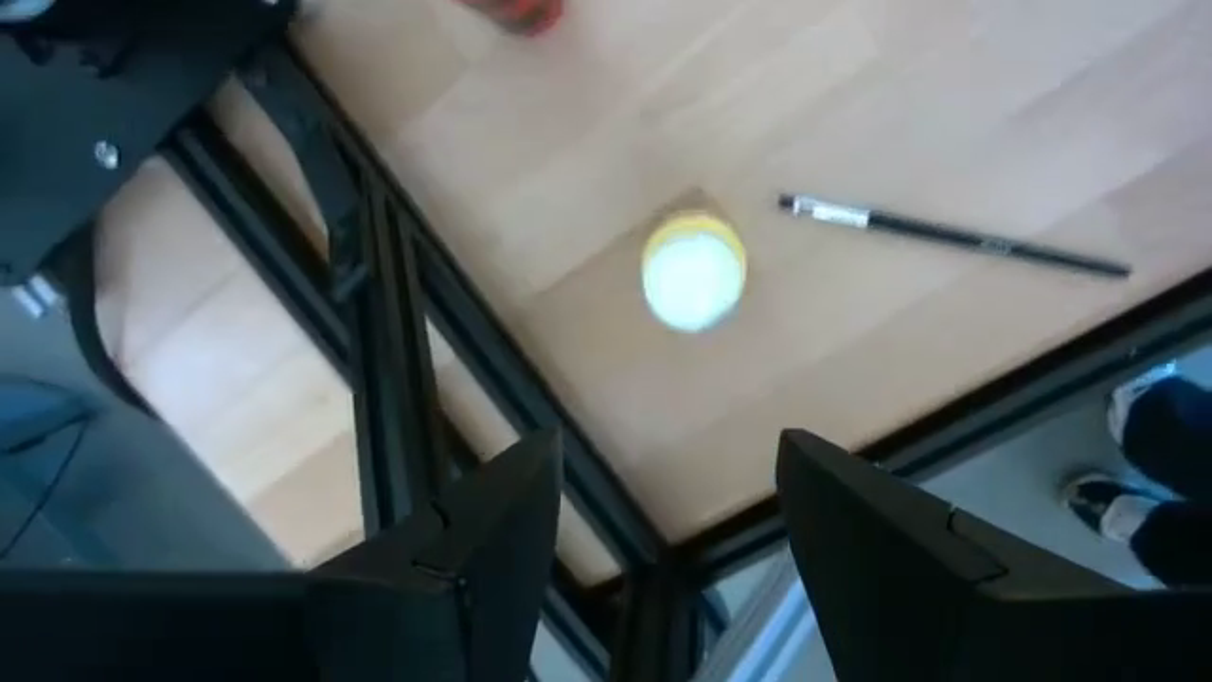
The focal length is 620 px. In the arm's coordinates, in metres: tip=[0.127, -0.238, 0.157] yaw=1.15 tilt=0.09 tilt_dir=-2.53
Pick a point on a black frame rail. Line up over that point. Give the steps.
Black frame rail: at (379, 283)
Going straight down, the gripper lands at: (666, 277)
Offset right in the image ≈ -0.104 m
Offset up in the image ≈ 0.007 m
Image right, in the arm's axes = (cos(yaw), sin(yaw)) = (cos(1.15), sin(1.15)) = (0.408, 0.913)
Image up, in the arm's axes = (-sin(yaw), cos(yaw)) = (-0.913, 0.408)
Move = offset right × image right + offset up × image up = -0.104 × (0.408, 0.913) + 0.007 × (-0.913, 0.408) = (-0.049, -0.092) m
Target = tip + move = (0.127, -0.238) + (-0.049, -0.092) = (0.078, -0.330) m
Distance to move = √((-0.049)² + (-0.092)²) = 0.104 m
Lined up before moving (within 0.02 m)? 0.104 ≥ 0.02, so no
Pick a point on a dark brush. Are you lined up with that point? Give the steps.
Dark brush: at (953, 232)
Going straight down, the gripper lands at: (666, 277)
Offset right in the image ≈ 0.115 m
Offset up in the image ≈ 0.022 m
Image right, in the arm's axes = (cos(yaw), sin(yaw)) = (cos(1.15), sin(1.15)) = (0.408, 0.913)
Image up, in the arm's axes = (-sin(yaw), cos(yaw)) = (-0.913, 0.408)
Move = offset right × image right + offset up × image up = 0.115 × (0.408, 0.913) + 0.022 × (-0.913, 0.408) = (0.027, 0.114) m
Target = tip + move = (0.127, -0.238) + (0.027, 0.114) = (0.154, -0.124) m
Distance to move = √(0.027² + 0.114²) = 0.117 m
Lined up (within 0.02 m)? 0.117 ≥ 0.02, so no
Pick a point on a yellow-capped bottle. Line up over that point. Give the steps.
Yellow-capped bottle: at (694, 275)
Going straight down, the gripper lands at: (666, 277)
Offset right in the image ≈ 0.007 m
Offset up in the image ≈ 0.019 m
Image right, in the arm's axes = (cos(yaw), sin(yaw)) = (cos(1.15), sin(1.15)) = (0.408, 0.913)
Image up, in the arm's axes = (-sin(yaw), cos(yaw)) = (-0.913, 0.408)
Move = offset right × image right + offset up × image up = 0.007 × (0.408, 0.913) + 0.019 × (-0.913, 0.408) = (-0.014, 0.014) m
Target = tip + move = (0.127, -0.238) + (-0.014, 0.014) = (0.113, -0.224) m
Distance to move = √((-0.014)² + 0.014²) = 0.01980 m
Lined up before moving (within 0.02 m)? 0.01980 < 0.02, so yes
